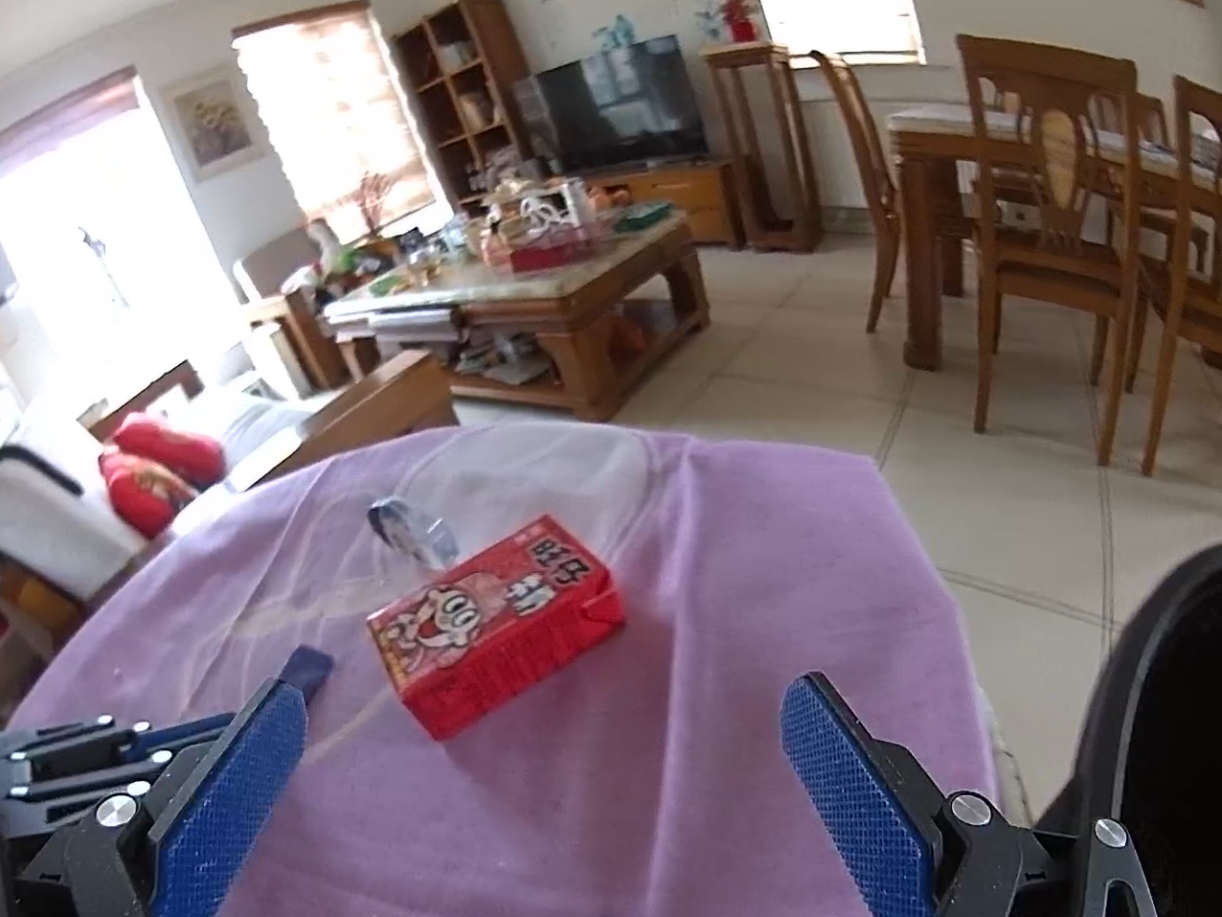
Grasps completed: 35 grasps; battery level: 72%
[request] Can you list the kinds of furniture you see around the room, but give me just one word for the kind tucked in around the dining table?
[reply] Chairs
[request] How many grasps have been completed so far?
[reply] So far, 35 grasps have been completed.
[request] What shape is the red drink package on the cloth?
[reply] It is a rectangular box.
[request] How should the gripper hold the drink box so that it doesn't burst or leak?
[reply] Gently, by its sides
[request] What's farther from the viewpoint: the object seen at <56, 517> or the cluttered coffee table seen at <534, 287>?
[reply] The cluttered coffee table
